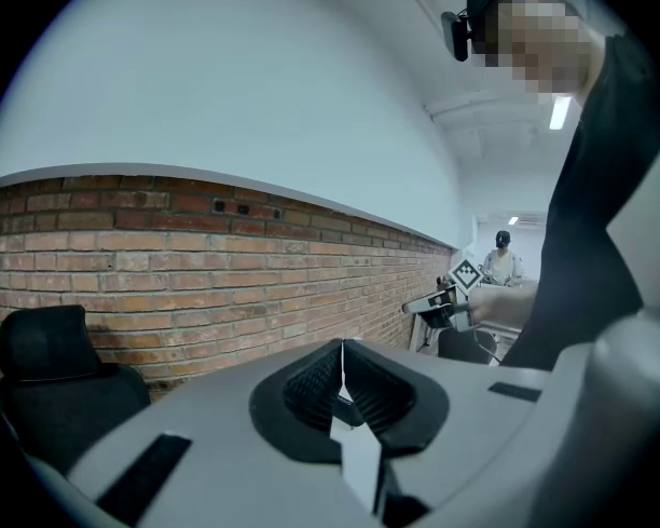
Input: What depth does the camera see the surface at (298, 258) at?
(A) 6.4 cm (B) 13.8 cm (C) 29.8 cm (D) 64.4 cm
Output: (D)
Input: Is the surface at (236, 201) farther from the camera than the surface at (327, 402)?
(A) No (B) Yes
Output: (B)
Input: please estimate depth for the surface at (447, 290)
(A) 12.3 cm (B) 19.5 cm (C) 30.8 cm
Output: (C)
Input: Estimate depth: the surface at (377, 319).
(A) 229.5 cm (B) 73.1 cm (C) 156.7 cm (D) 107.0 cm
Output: (D)
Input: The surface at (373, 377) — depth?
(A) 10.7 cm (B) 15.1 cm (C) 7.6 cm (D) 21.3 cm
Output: (C)
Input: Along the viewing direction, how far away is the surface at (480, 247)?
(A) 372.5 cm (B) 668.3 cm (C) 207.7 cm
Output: (A)
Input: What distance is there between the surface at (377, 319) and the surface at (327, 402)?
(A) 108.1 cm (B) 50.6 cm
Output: (A)
